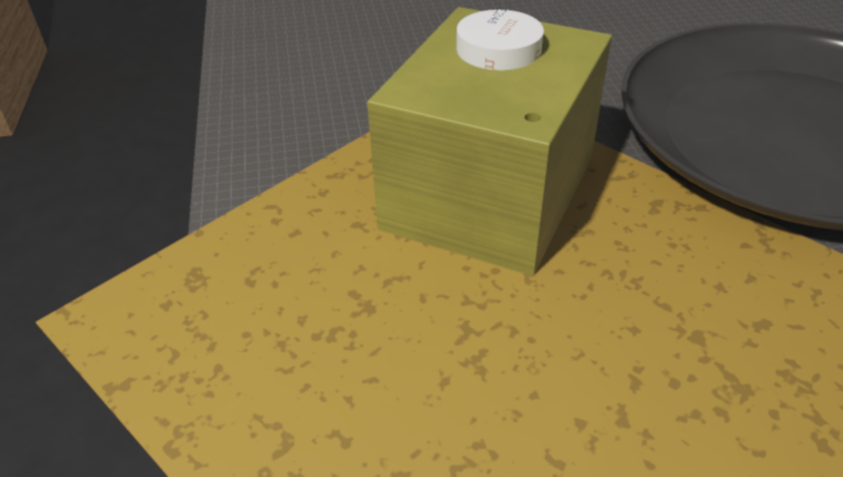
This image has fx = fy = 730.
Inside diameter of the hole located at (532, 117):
0.3 inches
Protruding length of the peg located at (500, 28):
0.4 inches
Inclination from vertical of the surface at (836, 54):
56 deg
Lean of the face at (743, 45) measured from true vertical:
57 deg
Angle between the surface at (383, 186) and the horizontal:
90 deg
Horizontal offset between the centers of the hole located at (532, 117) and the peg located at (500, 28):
2.6 inches
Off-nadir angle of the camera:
48 deg
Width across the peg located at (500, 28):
1.7 inches
